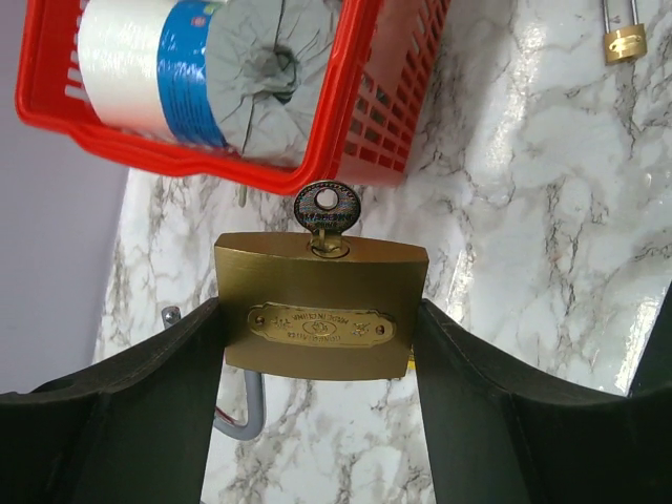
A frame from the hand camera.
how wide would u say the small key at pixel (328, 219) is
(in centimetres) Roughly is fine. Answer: 2 cm
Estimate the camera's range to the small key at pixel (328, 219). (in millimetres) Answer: 123 mm
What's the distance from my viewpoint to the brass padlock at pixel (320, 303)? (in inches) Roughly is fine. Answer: 5 in
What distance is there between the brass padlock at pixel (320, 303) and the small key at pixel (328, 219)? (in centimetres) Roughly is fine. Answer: 3 cm
